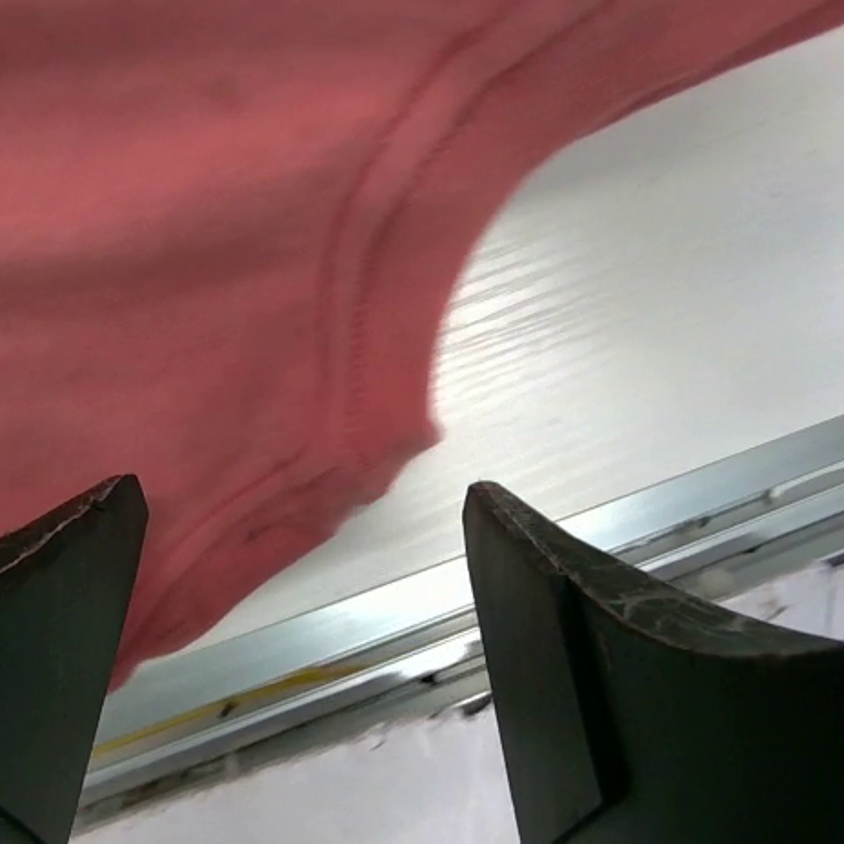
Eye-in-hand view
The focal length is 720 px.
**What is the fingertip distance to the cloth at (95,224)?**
about 0.08 meters

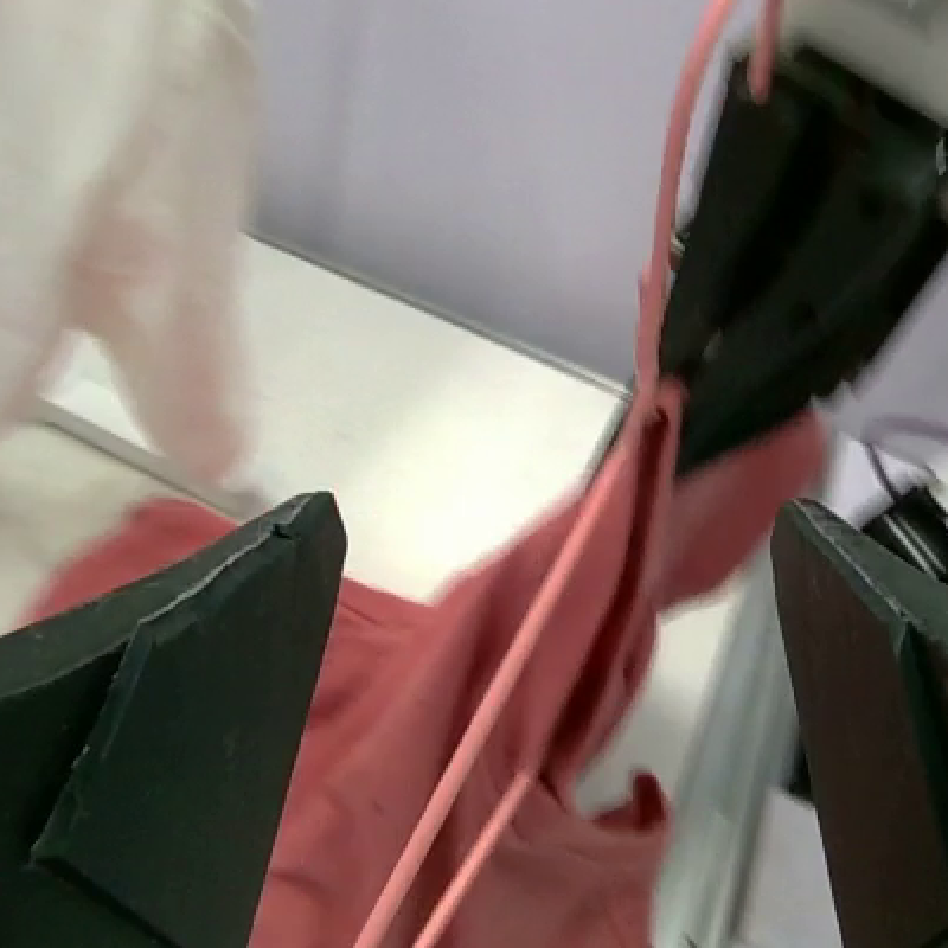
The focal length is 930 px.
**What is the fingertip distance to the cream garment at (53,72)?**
about 0.32 meters

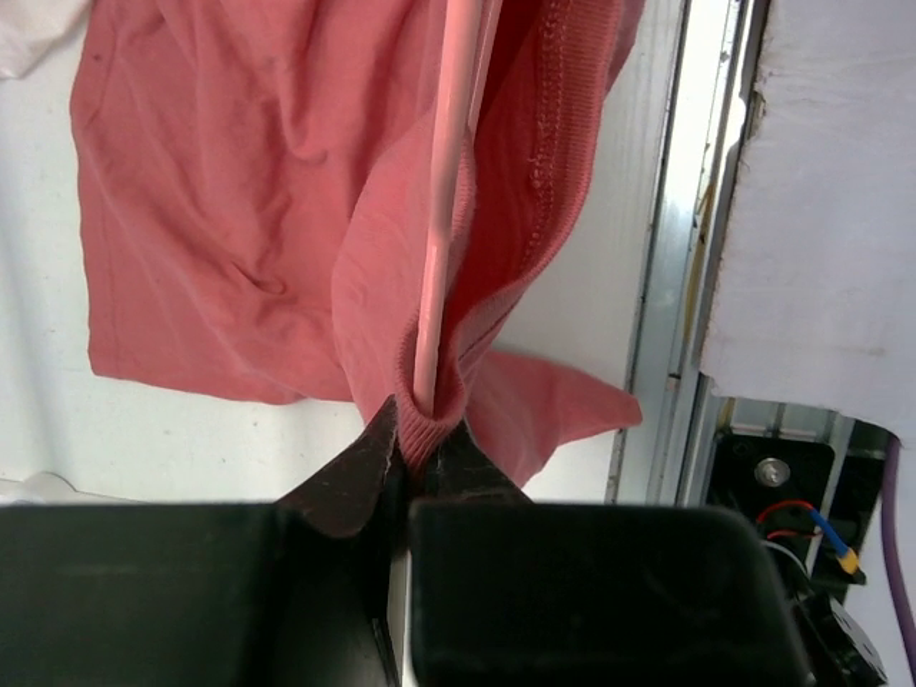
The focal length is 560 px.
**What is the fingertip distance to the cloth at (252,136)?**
about 0.27 meters

